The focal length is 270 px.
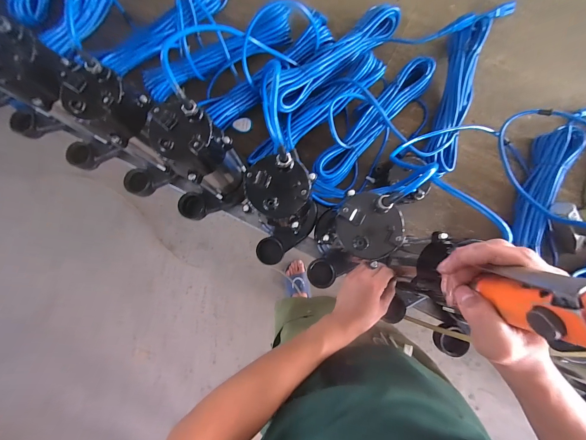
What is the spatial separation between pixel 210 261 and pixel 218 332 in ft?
1.164

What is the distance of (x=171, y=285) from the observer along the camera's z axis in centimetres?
136.5

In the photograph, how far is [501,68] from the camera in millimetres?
609

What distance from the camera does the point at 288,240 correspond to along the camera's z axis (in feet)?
1.756

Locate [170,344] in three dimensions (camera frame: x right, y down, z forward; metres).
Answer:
(-0.590, 0.598, 1.302)

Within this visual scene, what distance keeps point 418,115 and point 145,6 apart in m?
0.730

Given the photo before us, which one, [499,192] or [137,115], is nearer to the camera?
[137,115]

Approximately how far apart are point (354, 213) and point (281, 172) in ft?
0.357

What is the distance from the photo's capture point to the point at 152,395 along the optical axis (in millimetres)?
1322

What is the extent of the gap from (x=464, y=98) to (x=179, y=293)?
1.366 meters

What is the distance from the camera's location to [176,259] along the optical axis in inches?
54.48

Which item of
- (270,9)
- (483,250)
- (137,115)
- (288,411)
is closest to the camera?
(483,250)

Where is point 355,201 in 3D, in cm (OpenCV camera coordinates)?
(7.8, -2.3, 33.9)

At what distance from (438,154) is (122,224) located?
144.9 cm

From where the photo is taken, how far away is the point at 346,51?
0.580 meters

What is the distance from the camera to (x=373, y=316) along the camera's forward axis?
42.5cm

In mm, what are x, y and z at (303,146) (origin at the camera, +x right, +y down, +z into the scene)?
(22, -162, 595)

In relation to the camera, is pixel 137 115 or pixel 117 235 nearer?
pixel 137 115

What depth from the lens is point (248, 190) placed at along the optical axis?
34.8 centimetres

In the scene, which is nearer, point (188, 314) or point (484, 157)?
point (484, 157)

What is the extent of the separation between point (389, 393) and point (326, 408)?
0.249 ft

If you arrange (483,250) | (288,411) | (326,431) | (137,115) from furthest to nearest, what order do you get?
1. (137,115)
2. (288,411)
3. (326,431)
4. (483,250)

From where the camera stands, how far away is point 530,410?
0.250 meters
